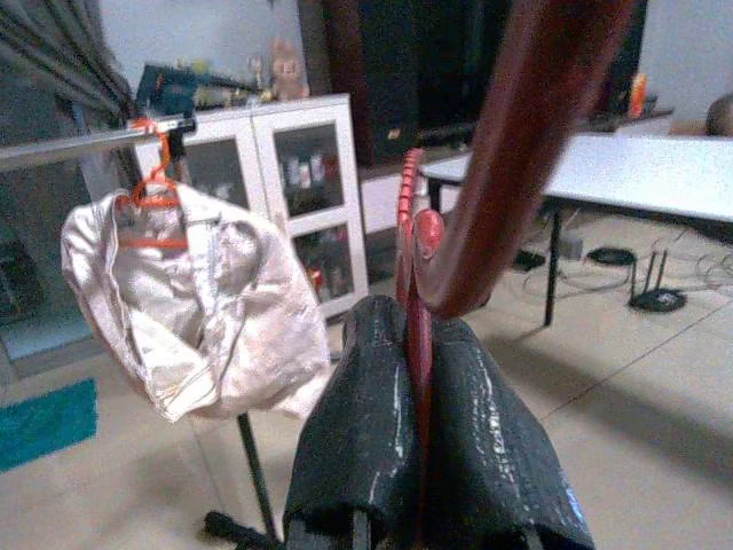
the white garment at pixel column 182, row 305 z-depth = 65 cm.
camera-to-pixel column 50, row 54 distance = 133 cm.
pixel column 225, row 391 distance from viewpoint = 65 cm.
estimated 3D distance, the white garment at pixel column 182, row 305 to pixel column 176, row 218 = 12 cm.
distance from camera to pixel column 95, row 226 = 64 cm.
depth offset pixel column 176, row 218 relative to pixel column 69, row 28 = -67 cm.
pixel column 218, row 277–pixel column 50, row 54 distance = 116 cm.
